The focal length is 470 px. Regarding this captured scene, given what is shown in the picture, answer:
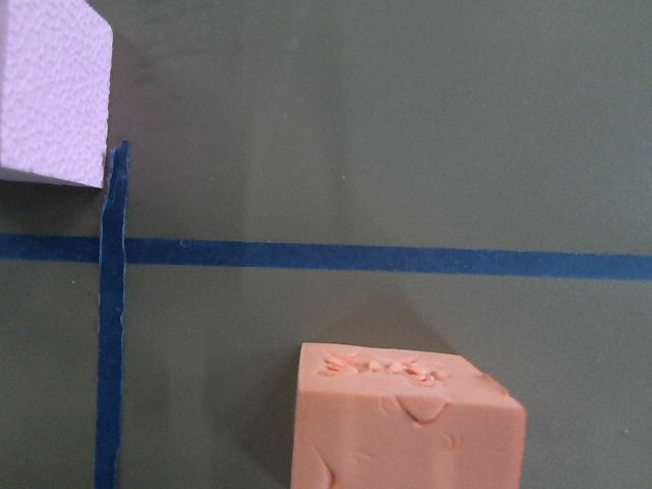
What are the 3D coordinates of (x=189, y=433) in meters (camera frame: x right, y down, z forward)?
(-0.052, 0.071, 0.181)

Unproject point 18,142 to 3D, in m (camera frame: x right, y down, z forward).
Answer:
(-0.081, -0.028, 0.124)

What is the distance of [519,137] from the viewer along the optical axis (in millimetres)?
183

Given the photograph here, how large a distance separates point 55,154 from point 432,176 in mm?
129

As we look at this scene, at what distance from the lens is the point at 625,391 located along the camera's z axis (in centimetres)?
18.7

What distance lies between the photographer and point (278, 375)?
181mm

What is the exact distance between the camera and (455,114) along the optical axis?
18.2cm

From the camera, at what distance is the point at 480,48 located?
0.182 m

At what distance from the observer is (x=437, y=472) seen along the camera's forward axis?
0.407 ft

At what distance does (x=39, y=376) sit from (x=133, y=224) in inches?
2.66

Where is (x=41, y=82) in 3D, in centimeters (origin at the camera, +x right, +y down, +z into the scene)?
(-8.0, -4.6, 13.2)

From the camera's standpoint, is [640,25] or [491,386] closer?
[491,386]

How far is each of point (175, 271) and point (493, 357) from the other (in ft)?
0.415

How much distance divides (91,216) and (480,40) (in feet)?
0.532

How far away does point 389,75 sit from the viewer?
18.1cm

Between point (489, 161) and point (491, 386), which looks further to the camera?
point (489, 161)

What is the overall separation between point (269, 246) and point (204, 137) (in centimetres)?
4.8

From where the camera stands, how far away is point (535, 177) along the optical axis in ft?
0.602

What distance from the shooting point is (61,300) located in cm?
17.8

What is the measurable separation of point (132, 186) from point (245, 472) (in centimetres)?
11.7
